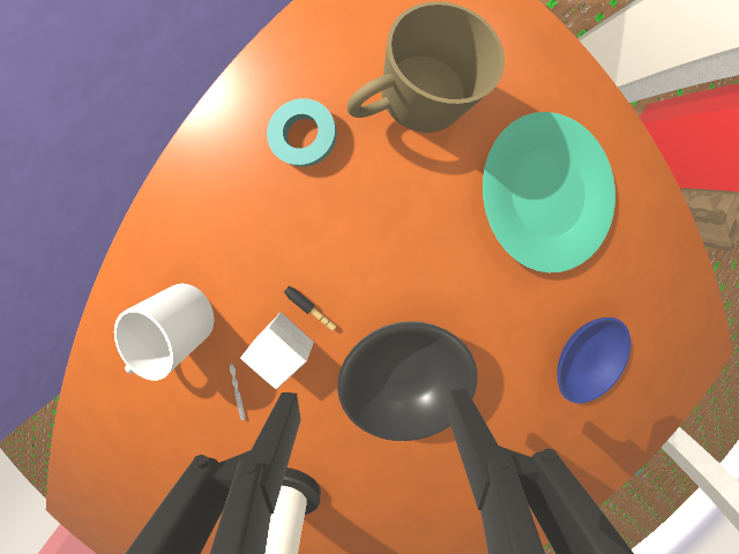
From where the picture was taken, the plug at pixel (307, 306) is about 314 millimetres away.
The camera sees the plate at pixel (549, 192) at a depth of 295 millimetres.
When the cube at pixel (278, 351) and point (613, 74) are compared by camera distance, the farther is point (613, 74).
Measured from the camera, point (430, 128) is 270 millimetres away.
